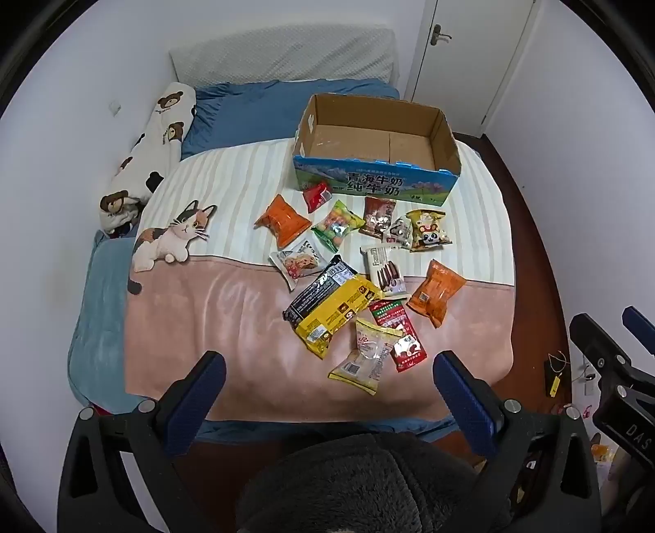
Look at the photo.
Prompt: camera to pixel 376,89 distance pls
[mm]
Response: 1253 millimeters.

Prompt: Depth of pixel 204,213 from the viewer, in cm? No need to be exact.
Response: 50 centimeters.

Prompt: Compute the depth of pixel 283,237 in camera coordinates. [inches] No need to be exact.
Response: 19 inches.

